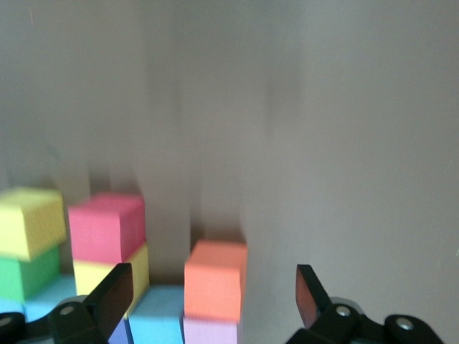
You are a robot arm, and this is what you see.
To the gripper's fingertips, which is closer: the orange block at (216, 266) or the purple block at (199, 331)? -> The orange block
Which way, left or right, should the orange block at (216, 266) be dragged across the image to reach the red block at (107, 223)? -> Left
Which is it in the photo: is the yellow block at (32, 223) up or down from the purple block at (199, 331)? -> Up
camera fixed. does the yellow block at (32, 223) move left or right to get centred horizontally? -> Right
